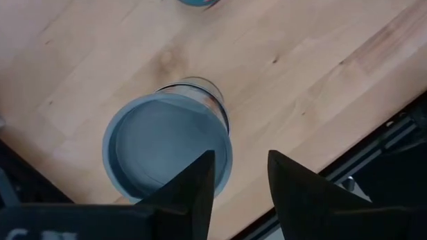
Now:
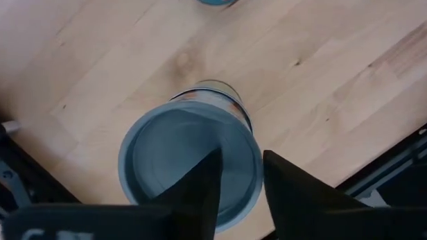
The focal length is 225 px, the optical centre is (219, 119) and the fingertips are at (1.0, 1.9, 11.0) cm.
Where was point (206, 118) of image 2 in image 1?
[182, 108]
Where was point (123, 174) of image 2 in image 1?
[108, 165]
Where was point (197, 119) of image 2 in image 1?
[174, 107]
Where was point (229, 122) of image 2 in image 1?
[203, 112]
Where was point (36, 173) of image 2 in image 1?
[22, 169]
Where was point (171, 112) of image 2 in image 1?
[150, 103]
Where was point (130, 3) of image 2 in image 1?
[114, 3]
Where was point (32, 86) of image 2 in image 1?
[17, 83]
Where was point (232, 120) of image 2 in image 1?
[205, 110]
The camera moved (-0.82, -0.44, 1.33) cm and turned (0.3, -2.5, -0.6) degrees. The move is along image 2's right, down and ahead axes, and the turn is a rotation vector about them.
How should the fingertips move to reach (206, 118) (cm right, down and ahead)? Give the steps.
Match in image 1: (182, 108)
Lens distortion: small
Corrected for the turn = (182, 108) rotated by (-0.3, 2.5, 0.6) degrees = (192, 109)
Parallax in x = 192 - 206 = -14 px
Pixels from centre = 192 - 219 = -27 px
Depth = (focal length · move right - pixels from centre · move ahead) / parallax = (225 · (-0.82) - (-27) · 1.33) / (-14) = (-184.5 - (-35.91)) / (-14) = -148.59 / (-14) = 10.6 cm
Right of the camera = (x - centre x) · depth / focal length = (206 - 219) · 10.6 / 225 = -0.6 cm
Down from the camera = (y - centre y) · depth / focal length = (118 - 119) · 10.6 / 225 = 0.0 cm
From the fingertips = (right, down, depth) - fingertips = (-0.6, 0.0, 10.6) - (1.0, 1.9, 11.0) = (-1.6, -1.9, -0.4) cm
Would the fingertips close on that exact spot? no
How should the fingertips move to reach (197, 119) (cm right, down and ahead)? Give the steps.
Match in image 1: (174, 107)
Lens distortion: small
Corrected for the turn = (174, 107) rotated by (-0.3, 2.5, 0.6) degrees = (184, 108)
Parallax in x = 184 - 197 = -13 px
Pixels from centre = 184 - 219 = -35 px
Depth = (focal length · move right - pixels from centre · move ahead) / parallax = (225 · (-0.82) - (-35) · 1.33) / (-13) = (-184.5 - (-46.55)) / (-13) = -137.95 / (-13) = 10.6 cm
Right of the camera = (x - centre x) · depth / focal length = (197 - 219) · 10.6 / 225 = -1.0 cm
Down from the camera = (y - centre y) · depth / focal length = (119 - 119) · 10.6 / 225 = 0.0 cm
From the fingertips = (right, down, depth) - fingertips = (-1.0, 0.0, 10.6) - (1.0, 1.9, 11.0) = (-2.0, -1.9, -0.4) cm
Would the fingertips close on that exact spot? no
